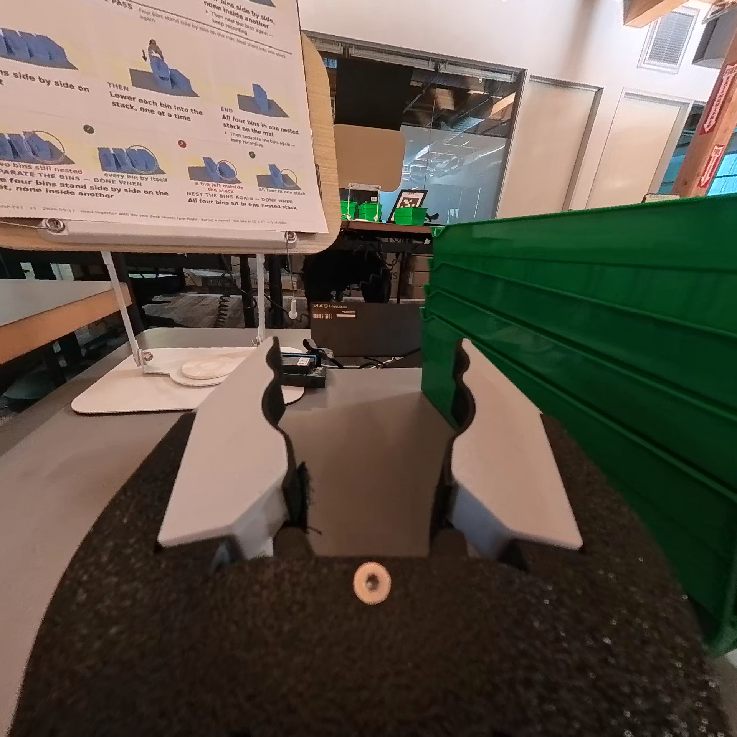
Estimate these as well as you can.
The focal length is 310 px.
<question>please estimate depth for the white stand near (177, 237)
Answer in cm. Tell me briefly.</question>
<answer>28.7 cm from the camera.</answer>
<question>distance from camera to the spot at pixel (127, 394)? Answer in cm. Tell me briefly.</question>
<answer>32.8 cm or so.</answer>
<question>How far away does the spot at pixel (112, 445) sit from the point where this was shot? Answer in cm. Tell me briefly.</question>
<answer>Roughly 26.1 cm.</answer>
